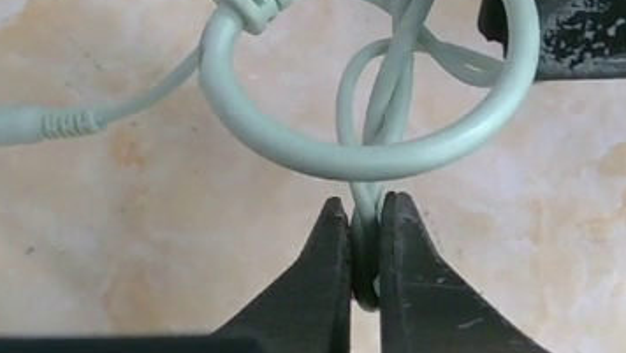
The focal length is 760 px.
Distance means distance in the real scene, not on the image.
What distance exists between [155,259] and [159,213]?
0.014m

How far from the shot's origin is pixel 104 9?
9.93 inches

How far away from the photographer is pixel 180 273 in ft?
0.776

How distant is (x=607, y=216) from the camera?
317mm

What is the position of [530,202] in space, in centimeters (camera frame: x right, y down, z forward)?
(8.8, 1.0, 30.2)

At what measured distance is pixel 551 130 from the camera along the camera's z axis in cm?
32.0

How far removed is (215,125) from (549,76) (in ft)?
0.522

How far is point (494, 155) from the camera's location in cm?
30.2

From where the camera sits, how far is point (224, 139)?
10.05 inches

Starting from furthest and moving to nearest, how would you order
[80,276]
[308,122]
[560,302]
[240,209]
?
[560,302] > [308,122] > [240,209] > [80,276]

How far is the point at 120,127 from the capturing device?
24.3 cm

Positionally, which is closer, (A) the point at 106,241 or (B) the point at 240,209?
(A) the point at 106,241

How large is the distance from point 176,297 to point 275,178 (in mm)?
52

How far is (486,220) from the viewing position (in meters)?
0.291

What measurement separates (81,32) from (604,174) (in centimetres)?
22.0

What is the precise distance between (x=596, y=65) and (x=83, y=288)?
16.3 cm

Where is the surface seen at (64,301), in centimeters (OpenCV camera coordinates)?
(-6.9, 3.4, 22.1)

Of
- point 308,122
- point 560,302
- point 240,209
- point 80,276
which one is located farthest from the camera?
point 560,302

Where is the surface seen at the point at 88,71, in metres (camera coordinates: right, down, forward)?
(-0.070, -0.034, 0.243)

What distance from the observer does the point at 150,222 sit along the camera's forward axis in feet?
0.779

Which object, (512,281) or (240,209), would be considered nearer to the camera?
(240,209)

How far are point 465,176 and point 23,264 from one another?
6.24 inches
